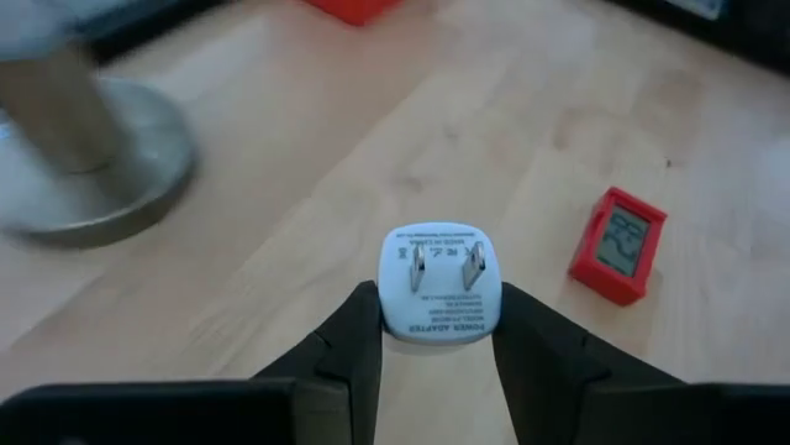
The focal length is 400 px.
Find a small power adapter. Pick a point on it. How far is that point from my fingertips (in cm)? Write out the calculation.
Where the fingertips would meet: at (435, 296), depth: about 11.0 cm
Small power adapter: at (441, 281), depth: about 9.4 cm
Ahead = object depth - fingertip depth = 9.4 - 11.0 = -1.6 cm
Right of the fingertips: about 0.0 cm
Down from the fingertips: about -0.6 cm
Distance = sqrt(ahead^2 + right^2 + down^2) = sqrt((-1.6)^2 + 0.0^2 + (-0.6)^2) = 1.7 cm
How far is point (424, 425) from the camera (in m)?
0.164
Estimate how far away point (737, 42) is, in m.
0.359
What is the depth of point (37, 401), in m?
0.036
